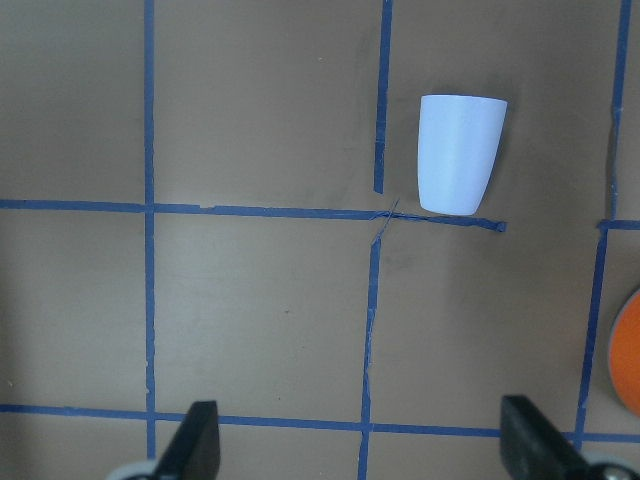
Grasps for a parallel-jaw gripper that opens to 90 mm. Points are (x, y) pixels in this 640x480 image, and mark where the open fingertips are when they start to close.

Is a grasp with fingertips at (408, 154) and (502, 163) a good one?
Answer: Yes

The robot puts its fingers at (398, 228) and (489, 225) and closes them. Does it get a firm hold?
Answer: No

